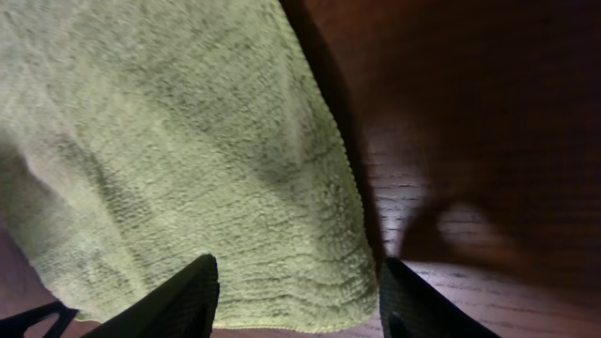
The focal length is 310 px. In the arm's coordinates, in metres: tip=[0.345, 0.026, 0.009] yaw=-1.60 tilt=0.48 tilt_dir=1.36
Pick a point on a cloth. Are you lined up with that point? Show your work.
Cloth: pixel (174, 162)
Going straight down, the gripper lands at: (310, 262)
Offset right in the image ≈ -0.068 m
Offset up in the image ≈ 0.023 m
Image right, in the arm's axes = (cos(yaw), sin(yaw)) = (cos(-1.60), sin(-1.60)) = (-0.029, -1.000)
Image up, in the arm's axes = (-sin(yaw), cos(yaw)) = (1.000, -0.029)
Move = offset right × image right + offset up × image up = -0.068 × (-0.029, -1.000) + 0.023 × (1.000, -0.029) = (0.025, 0.067) m
Goal = tip + move = (0.345, 0.026) + (0.025, 0.067) = (0.370, 0.093) m
Length of the move = √(0.025² + 0.067²) = 0.072 m
Lined up (within 0.02 m)? 0.072 ≥ 0.02, so no
